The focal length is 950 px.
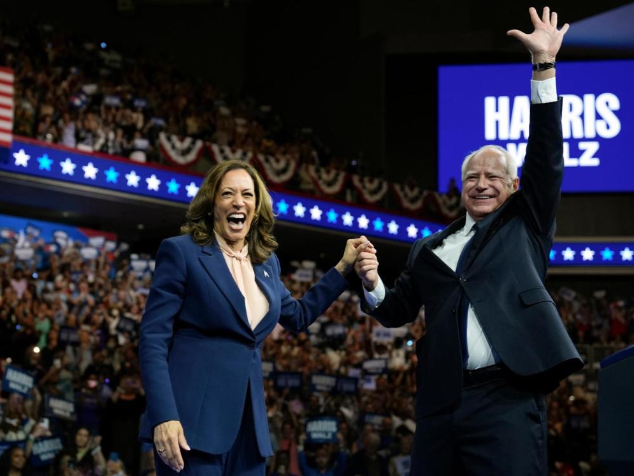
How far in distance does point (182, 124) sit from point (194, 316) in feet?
41.3

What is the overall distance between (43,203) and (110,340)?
19.0 feet

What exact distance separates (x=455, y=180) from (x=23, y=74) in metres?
9.03

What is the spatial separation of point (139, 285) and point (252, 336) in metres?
8.89

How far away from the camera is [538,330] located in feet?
8.26

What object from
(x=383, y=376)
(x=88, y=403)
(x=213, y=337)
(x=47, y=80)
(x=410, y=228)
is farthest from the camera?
(x=410, y=228)

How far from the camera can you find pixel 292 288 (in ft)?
41.9

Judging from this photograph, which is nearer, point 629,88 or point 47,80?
point 47,80

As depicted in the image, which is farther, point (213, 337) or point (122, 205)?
point (122, 205)

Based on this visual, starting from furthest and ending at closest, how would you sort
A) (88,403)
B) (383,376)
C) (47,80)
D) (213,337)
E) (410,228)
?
(410,228) → (47,80) → (383,376) → (88,403) → (213,337)

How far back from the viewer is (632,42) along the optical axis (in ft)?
59.9

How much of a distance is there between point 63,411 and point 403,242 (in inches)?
399

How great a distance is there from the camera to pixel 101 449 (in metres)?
7.88

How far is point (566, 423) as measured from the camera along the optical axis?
10.2 m

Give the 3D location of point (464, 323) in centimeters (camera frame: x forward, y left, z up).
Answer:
(263, -41, -24)

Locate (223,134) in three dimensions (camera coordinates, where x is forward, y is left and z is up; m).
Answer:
(15.26, 1.51, 1.66)

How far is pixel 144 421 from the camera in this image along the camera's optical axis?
8.36 feet

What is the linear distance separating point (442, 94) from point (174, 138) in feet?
20.4

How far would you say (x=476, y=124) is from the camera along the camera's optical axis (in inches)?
697

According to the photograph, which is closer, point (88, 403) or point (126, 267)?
point (88, 403)

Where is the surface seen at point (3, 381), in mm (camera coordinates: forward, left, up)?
(7501, 2503, -1147)

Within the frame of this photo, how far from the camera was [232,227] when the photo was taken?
2.73 m

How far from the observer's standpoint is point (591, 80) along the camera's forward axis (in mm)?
17514
